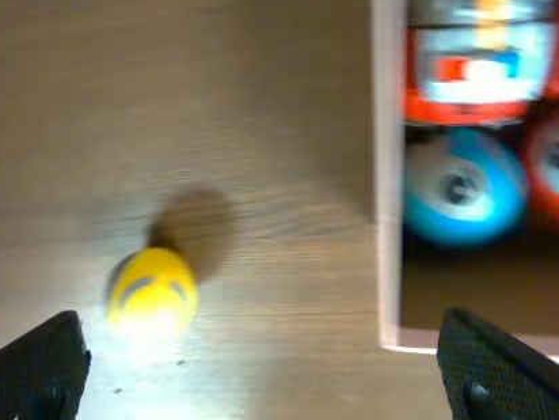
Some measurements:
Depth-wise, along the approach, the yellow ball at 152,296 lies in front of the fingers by 13.6 centimetres.
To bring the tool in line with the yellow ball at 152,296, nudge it left.
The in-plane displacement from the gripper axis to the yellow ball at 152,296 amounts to 6.9 centimetres left and 11.0 centimetres down.
